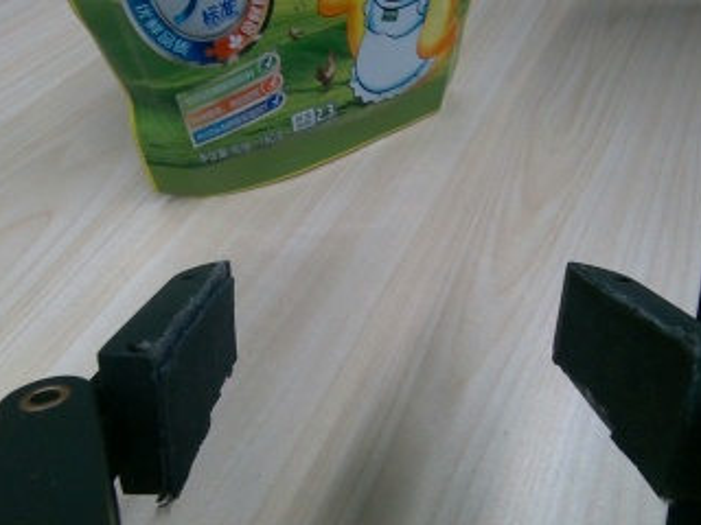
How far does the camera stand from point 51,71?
9.09 inches

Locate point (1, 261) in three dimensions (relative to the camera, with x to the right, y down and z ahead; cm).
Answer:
(-12.9, 0.0, 17.6)

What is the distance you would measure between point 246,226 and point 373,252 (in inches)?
2.00

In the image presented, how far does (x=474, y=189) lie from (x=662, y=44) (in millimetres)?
161

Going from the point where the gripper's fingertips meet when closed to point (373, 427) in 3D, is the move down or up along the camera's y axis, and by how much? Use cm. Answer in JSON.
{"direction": "down", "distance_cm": 4.5}

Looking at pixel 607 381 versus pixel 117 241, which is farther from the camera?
pixel 117 241

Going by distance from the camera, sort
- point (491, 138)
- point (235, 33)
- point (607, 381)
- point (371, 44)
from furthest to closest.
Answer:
point (491, 138), point (371, 44), point (235, 33), point (607, 381)

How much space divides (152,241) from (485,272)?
0.127 m

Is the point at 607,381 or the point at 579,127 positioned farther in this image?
the point at 579,127

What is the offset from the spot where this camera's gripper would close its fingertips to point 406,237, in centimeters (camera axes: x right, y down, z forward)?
(1.1, -1.7, 7.4)

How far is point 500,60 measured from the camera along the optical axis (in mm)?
247

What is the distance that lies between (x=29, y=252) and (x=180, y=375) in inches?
5.66

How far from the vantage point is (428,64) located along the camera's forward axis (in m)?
0.197

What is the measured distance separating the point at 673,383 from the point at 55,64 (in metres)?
0.278

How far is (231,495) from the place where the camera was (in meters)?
0.139

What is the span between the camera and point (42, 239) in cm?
18.1

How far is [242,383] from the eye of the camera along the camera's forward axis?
156 mm

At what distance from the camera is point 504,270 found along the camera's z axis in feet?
0.593

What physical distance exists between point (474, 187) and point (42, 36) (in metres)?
0.231

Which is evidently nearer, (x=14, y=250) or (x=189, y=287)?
(x=189, y=287)

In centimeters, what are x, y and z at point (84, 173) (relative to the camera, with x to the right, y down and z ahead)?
(-11.1, -3.7, 19.8)

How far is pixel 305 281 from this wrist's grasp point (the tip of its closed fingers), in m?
0.068

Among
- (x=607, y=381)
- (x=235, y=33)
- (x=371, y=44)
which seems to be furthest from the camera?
(x=371, y=44)

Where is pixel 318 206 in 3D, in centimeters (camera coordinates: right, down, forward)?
(-1.3, -2.3, 19.3)

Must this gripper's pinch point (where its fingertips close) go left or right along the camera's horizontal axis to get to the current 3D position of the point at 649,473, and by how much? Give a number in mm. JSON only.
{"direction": "right", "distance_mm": 36}

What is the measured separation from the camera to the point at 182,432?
2.86 inches

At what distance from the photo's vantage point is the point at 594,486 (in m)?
0.143
